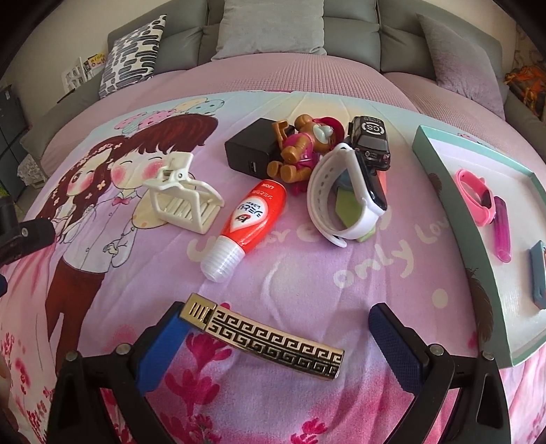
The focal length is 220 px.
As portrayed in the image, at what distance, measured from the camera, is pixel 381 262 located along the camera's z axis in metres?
0.123

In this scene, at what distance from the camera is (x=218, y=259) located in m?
0.115

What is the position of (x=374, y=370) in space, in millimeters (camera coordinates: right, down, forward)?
(53, 76, 83)

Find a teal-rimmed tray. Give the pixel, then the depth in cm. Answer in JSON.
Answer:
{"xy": [445, 182], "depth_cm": 13.3}

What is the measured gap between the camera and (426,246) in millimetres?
125

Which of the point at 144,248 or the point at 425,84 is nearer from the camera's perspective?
the point at 144,248

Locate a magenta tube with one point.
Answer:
[501, 228]

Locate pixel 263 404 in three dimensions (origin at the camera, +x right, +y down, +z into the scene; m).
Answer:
(-0.006, 0.088, 0.077)

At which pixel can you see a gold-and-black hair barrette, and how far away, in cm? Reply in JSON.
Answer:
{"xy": [270, 339], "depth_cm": 8.5}

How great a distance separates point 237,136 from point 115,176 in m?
0.157

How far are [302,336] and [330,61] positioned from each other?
2.234 feet

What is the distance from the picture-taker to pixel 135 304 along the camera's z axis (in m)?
0.112

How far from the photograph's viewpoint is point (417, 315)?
98 millimetres

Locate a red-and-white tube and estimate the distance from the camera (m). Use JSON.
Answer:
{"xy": [251, 221], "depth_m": 0.126}

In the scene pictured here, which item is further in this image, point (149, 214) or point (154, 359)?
point (149, 214)

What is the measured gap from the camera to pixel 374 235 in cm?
13.5

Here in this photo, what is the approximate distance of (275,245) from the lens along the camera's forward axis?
0.135 meters

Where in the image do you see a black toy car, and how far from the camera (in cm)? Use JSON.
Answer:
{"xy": [372, 141], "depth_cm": 13.1}

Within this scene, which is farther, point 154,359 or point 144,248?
point 144,248

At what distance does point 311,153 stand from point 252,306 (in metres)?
0.115

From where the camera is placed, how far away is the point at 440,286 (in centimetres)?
10.6

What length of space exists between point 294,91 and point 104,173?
30.4 centimetres

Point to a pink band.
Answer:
[475, 196]
